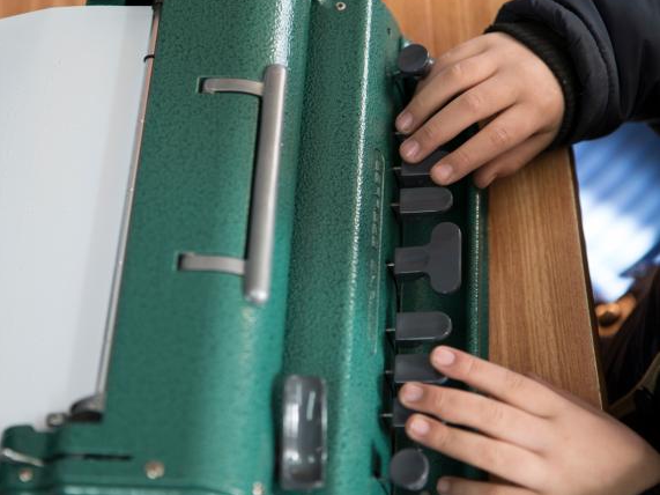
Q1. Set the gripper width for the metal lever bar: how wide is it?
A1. 0.013 metres

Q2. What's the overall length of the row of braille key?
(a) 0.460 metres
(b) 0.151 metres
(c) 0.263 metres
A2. c

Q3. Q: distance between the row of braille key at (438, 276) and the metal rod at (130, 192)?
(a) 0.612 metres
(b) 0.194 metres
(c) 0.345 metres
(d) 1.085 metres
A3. b

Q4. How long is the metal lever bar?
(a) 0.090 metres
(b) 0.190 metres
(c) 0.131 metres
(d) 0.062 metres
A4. c

